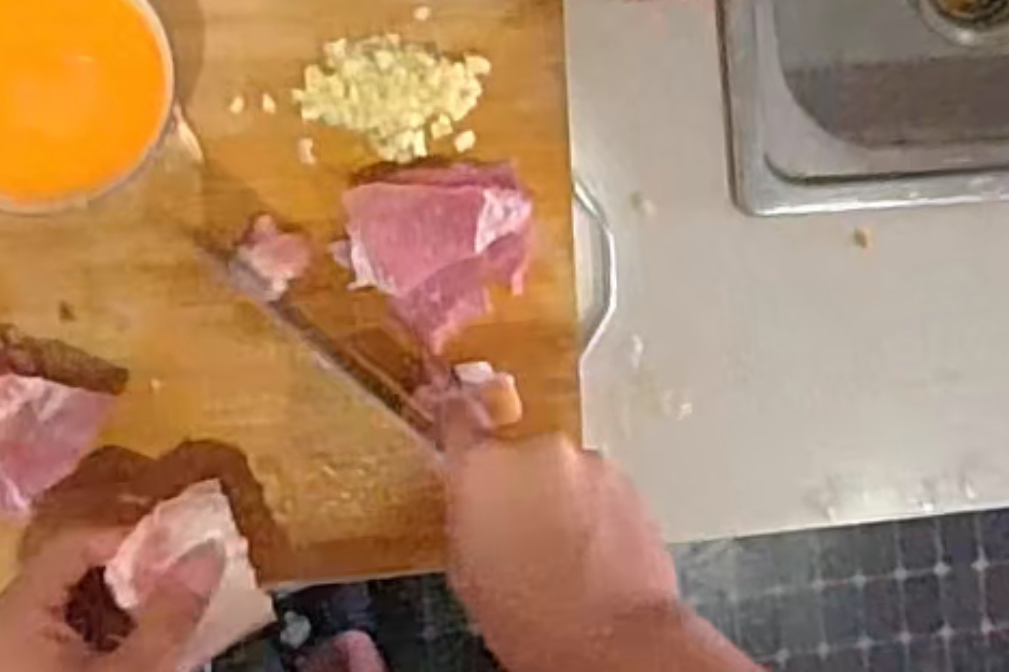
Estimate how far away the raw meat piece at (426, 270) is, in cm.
56.8
